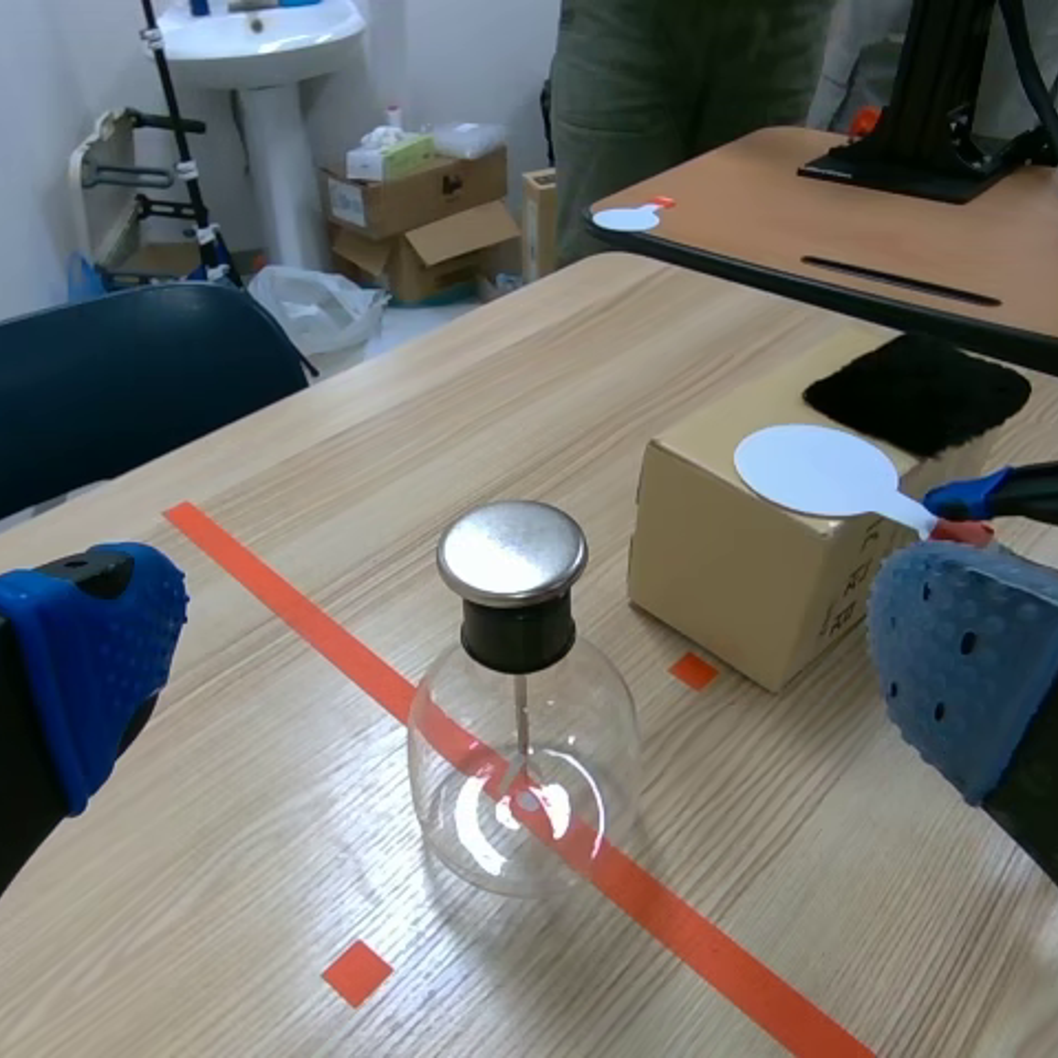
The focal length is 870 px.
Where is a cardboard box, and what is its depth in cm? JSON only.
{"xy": [395, 208], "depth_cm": 214.3}
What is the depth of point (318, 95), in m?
2.21
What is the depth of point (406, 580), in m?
0.50
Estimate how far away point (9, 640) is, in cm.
8.3
